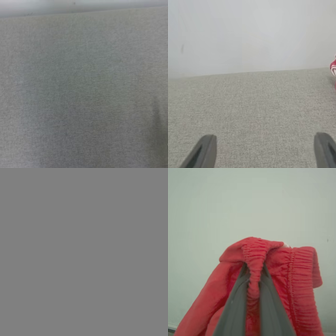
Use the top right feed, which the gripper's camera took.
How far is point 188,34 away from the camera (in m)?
0.564

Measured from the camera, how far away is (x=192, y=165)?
0.297 ft

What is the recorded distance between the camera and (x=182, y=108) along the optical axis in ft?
1.006

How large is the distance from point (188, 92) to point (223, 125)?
0.110 meters

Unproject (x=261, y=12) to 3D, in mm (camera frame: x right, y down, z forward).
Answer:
(21, -144, 544)

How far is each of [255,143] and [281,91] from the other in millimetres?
116

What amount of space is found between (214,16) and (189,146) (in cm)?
37.1

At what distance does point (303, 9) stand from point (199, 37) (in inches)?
8.92

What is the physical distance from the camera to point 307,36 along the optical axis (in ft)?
1.835

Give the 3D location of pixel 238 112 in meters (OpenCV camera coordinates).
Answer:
(-0.016, 0.033, 0.284)

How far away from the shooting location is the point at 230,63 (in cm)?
58.5

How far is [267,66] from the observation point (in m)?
0.586

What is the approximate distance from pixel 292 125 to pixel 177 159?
11.8 cm

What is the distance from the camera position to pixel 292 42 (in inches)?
22.24

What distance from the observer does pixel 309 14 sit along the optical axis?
0.544 m

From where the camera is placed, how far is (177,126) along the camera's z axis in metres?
0.267

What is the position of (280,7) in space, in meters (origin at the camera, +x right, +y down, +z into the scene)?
(0.061, -0.154, 0.540)

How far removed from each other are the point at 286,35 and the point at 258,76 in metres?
0.195
